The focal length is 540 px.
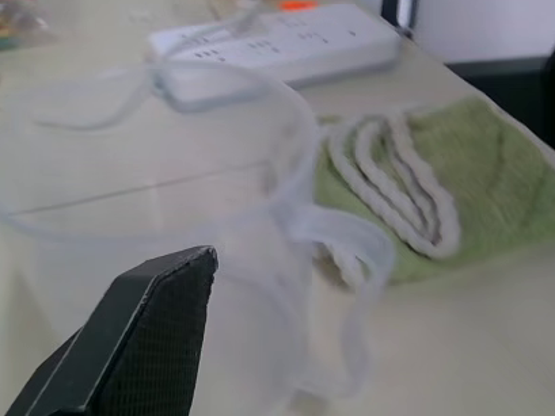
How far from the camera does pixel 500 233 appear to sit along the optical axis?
0.266 meters

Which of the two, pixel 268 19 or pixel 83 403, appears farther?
pixel 268 19

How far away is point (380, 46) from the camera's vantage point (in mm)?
430

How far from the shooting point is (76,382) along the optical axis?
60mm

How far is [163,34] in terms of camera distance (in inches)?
16.25

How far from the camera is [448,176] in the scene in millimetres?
292

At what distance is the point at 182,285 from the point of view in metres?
0.084

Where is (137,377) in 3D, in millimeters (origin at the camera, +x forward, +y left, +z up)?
(67, 17, -21)

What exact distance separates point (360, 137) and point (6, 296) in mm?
201

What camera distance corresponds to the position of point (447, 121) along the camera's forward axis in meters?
0.332

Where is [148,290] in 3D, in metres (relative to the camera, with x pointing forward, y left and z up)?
(0.075, 0.018, -0.012)

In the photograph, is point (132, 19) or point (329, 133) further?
point (132, 19)

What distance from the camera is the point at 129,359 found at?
6.5 centimetres

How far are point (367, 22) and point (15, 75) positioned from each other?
28.1cm

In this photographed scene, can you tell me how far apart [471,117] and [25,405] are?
12.67 inches

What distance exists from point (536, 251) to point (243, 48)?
253 millimetres

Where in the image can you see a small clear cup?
(244, 316)

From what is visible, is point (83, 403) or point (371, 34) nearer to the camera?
point (83, 403)
